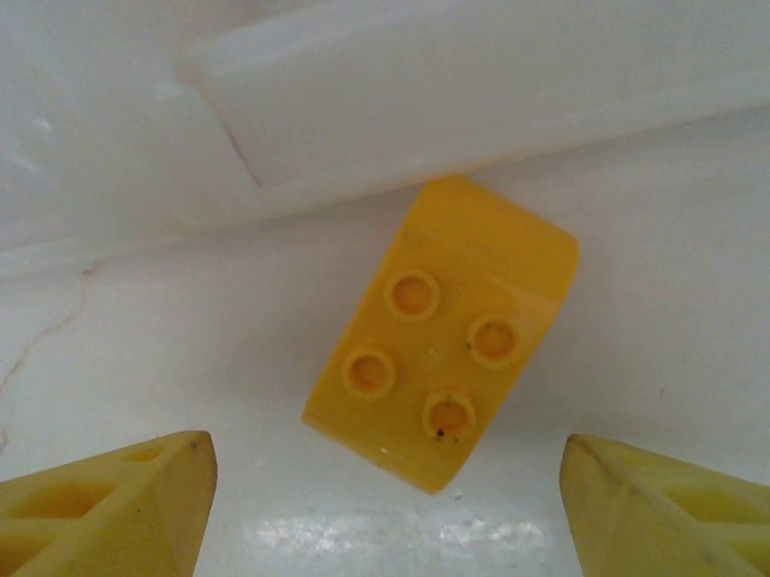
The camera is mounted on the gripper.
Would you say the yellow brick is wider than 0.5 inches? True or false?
true

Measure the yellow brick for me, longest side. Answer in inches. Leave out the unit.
2.2

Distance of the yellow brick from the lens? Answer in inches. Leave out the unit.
3.3

